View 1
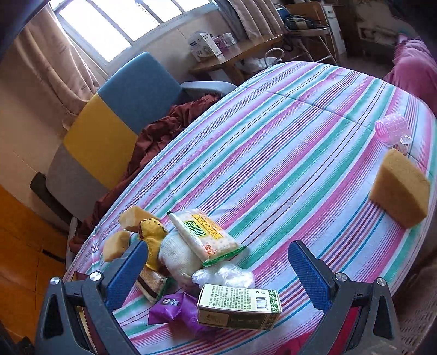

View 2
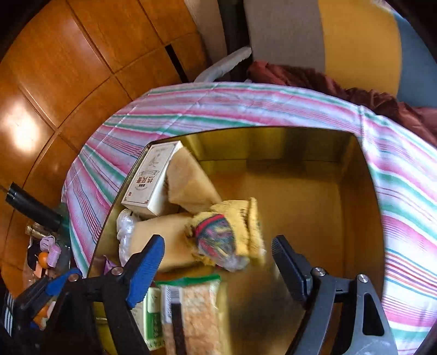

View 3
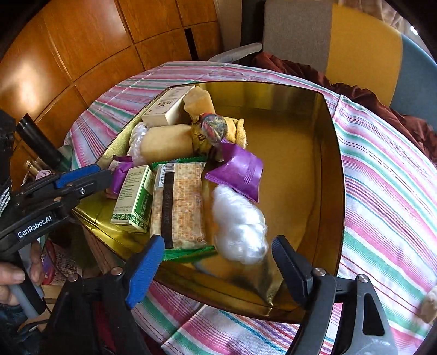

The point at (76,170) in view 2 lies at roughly 449 millimetres from the camera.
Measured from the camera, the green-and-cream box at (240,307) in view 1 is 104 millimetres away.
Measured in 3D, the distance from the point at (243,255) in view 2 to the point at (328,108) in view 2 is 275 millimetres.
